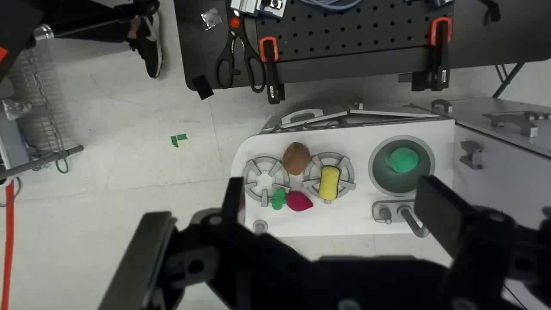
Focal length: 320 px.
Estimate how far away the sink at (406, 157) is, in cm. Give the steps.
Physical size ≈ 16.3 cm
Edges: (377, 188), (423, 141)
Size in pixels = sqrt((423 - 377)^2 + (188 - 141)^2) = 66 px
Depth = focal length * physical size / size in pixels = 320 * 16.3 / 66 = 79.0 cm
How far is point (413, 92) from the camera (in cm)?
119.3
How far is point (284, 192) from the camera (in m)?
0.838
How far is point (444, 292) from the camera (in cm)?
7.5
